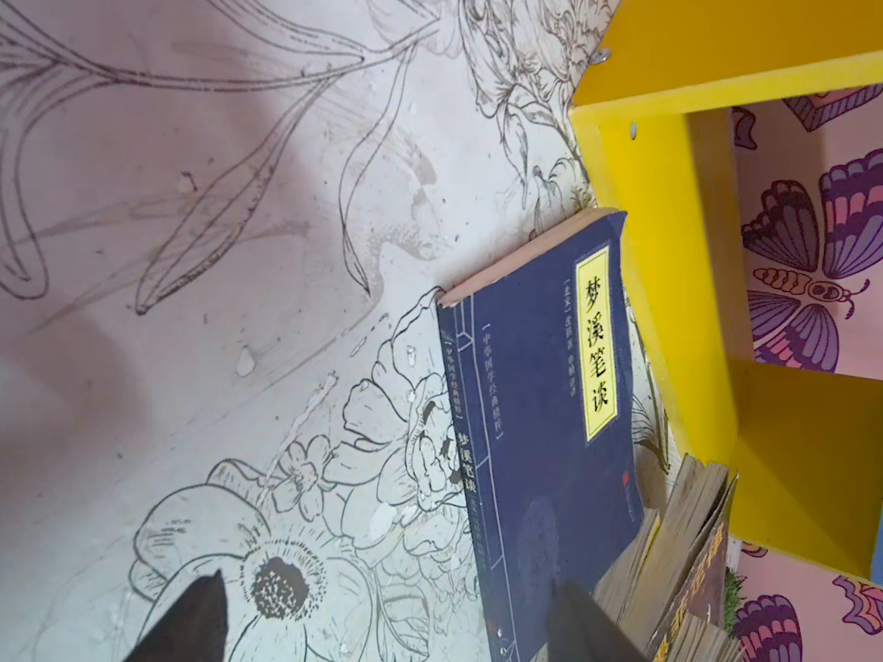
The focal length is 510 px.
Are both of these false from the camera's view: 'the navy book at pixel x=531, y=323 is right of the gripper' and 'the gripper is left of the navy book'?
no

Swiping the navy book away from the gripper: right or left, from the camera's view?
right

